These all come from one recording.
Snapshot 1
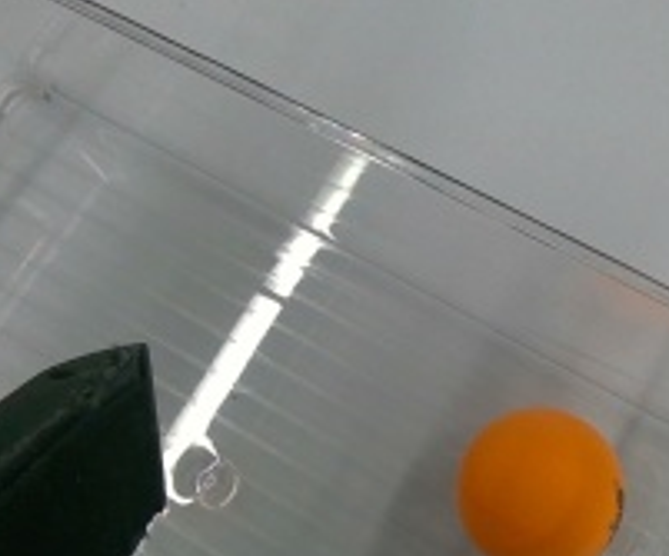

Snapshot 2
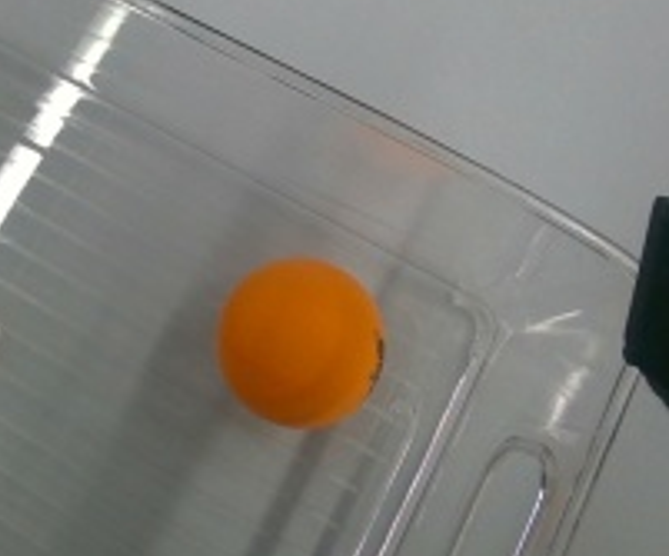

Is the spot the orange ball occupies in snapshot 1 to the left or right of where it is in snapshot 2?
Right.
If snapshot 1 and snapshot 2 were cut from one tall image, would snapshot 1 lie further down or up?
Up.
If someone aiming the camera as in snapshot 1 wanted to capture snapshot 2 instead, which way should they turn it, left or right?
Right.
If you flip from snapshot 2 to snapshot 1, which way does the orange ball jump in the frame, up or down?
Down.
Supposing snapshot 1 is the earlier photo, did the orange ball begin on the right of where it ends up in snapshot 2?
Yes.
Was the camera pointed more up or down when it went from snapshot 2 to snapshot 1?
Up.
